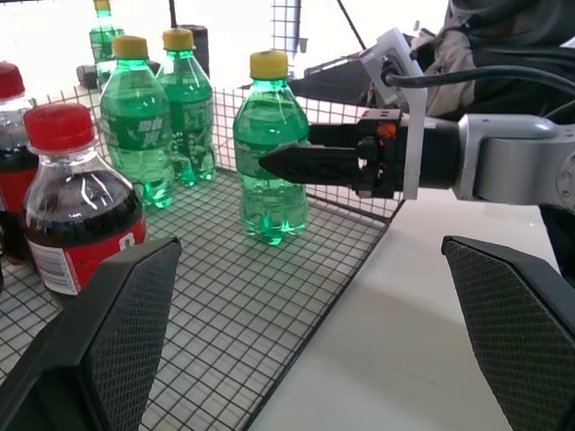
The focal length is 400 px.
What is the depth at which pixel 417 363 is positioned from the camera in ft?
0.880

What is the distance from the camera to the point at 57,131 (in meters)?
0.190

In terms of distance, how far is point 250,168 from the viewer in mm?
325

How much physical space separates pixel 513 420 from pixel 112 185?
0.204 m

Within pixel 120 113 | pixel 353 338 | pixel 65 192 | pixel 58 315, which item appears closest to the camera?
pixel 58 315

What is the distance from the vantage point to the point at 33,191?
0.206 meters

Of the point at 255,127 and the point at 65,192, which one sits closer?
the point at 65,192

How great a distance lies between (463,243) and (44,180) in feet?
0.655

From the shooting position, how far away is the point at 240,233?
38.7cm

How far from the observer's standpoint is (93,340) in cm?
5.9

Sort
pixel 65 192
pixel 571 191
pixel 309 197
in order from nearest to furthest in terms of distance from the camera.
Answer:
pixel 65 192
pixel 571 191
pixel 309 197

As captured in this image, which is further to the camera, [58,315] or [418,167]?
[418,167]

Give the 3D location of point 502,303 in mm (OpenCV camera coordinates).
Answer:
(42, 17, 79)

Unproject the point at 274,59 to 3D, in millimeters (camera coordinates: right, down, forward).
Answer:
(-9, -116, 295)

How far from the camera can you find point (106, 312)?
0.064 m

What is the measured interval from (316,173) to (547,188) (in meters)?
0.146

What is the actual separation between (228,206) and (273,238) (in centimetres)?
8.5

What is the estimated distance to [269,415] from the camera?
233 mm

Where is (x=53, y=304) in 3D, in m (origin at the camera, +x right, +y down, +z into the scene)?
(-0.174, 0.067, 0.290)

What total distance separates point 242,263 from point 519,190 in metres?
0.216

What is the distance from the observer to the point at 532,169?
245mm

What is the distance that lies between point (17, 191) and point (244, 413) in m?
0.209

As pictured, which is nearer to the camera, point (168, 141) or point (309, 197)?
point (168, 141)
